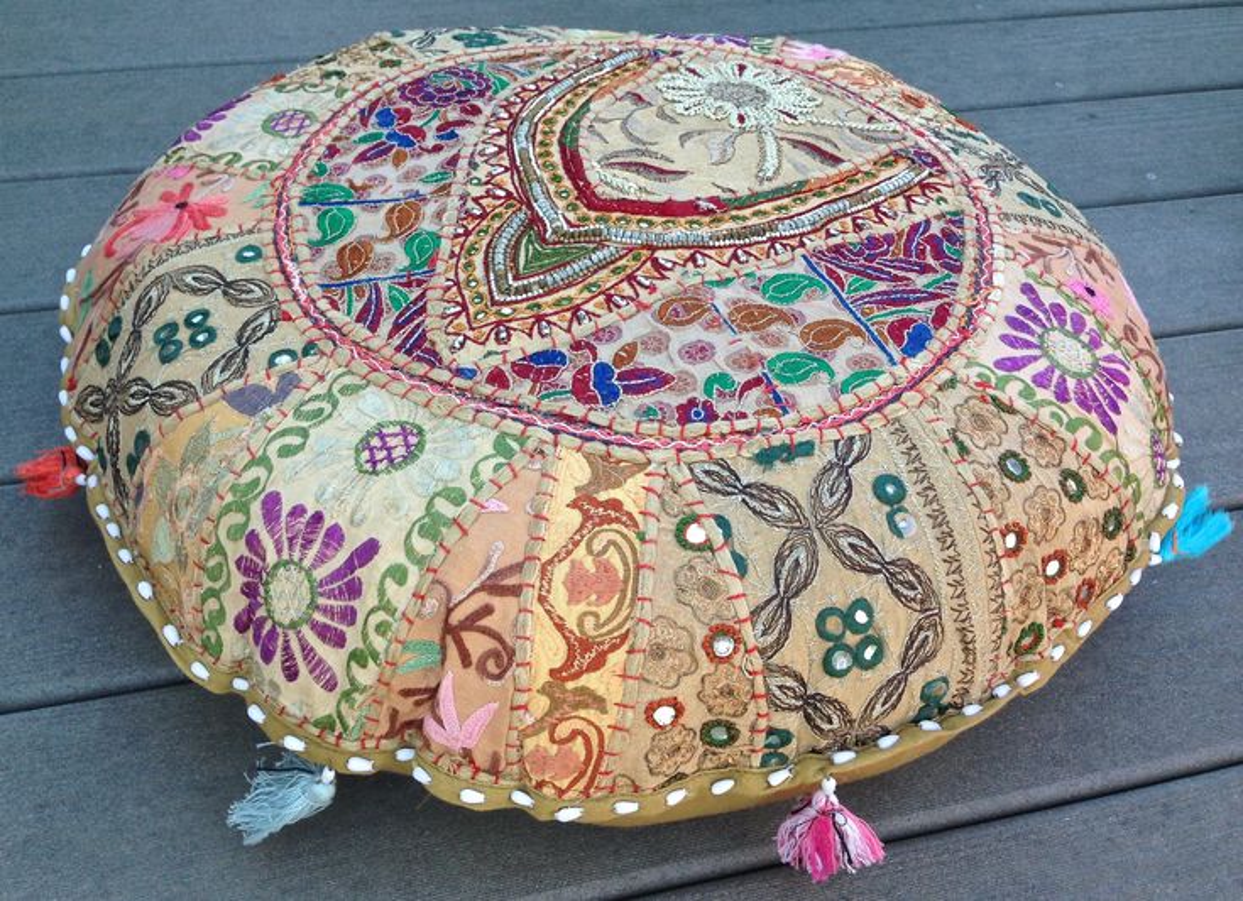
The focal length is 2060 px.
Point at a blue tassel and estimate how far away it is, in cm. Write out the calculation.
Pixel: (281, 798)
Endpoints: (230, 825), (330, 769)
Size in the image = √((330 - 230)² + (825 - 769)²) = 115 px
Physical size ≈ 5.2 cm
Depth = focal length · physical size / size in the image = 2060 · 5.2 / 115 = 93.1 cm
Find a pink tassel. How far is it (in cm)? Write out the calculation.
Pixel: (827, 837)
Endpoints: (782, 824), (883, 854)
Size in the image = √((883 - 782)² + (854 - 824)²) = 105 px
Physical size ≈ 4.9 cm
Depth = focal length · physical size / size in the image = 2060 · 4.9 / 105 = 96.1 cm
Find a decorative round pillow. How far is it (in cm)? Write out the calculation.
Pixel: (609, 426)
Endpoints: (68, 384), (1226, 519)
Size in the image = √((1226 - 68)² + (519 - 384)²) = 1166 px
Physical size ≈ 53.7 cm
Depth = focal length · physical size / size in the image = 2060 · 53.7 / 1166 = 94.9 cm
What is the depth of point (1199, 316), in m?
1.333
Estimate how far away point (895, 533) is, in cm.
91.3
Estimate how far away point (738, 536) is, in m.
0.897
